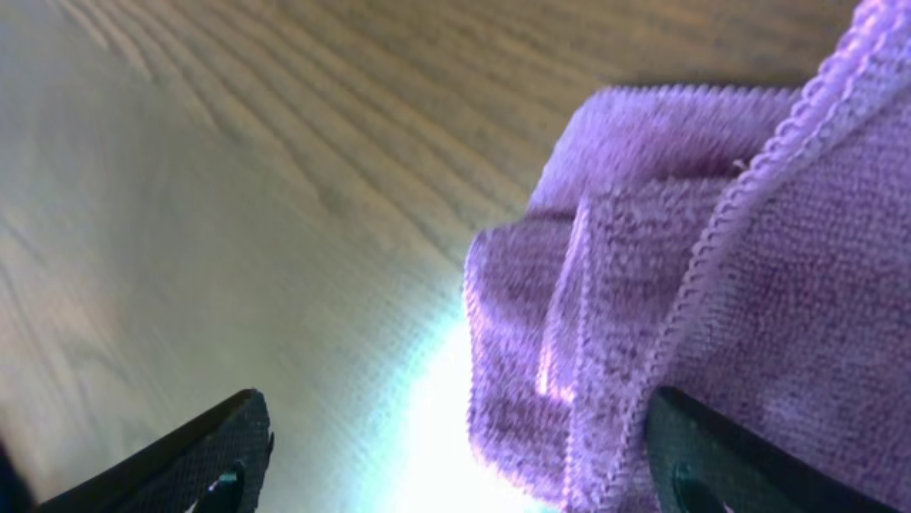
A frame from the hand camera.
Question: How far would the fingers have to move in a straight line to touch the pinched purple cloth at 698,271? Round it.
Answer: 0.06 metres

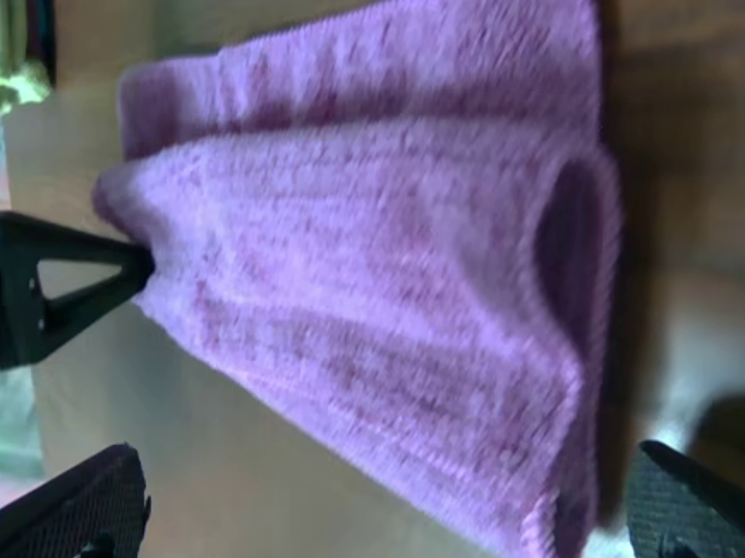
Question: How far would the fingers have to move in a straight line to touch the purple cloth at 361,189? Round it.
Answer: 0.07 metres

